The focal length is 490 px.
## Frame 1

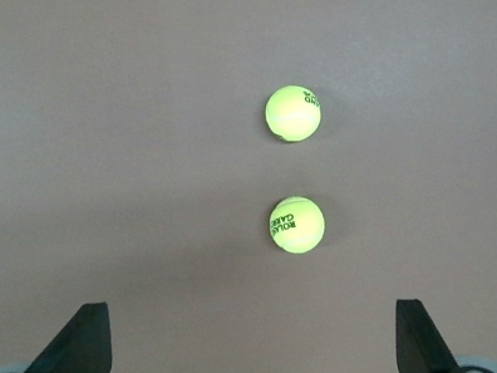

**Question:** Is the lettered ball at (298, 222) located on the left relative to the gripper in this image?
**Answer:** No.

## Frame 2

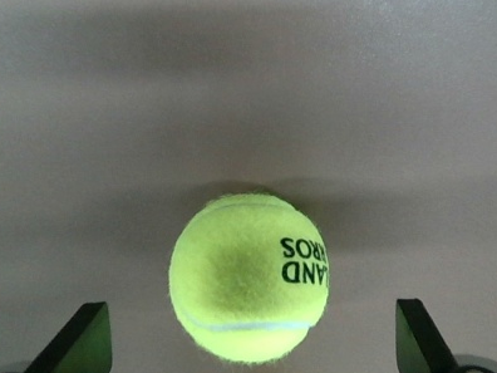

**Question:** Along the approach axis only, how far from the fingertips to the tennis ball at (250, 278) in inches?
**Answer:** 0.9 inches.

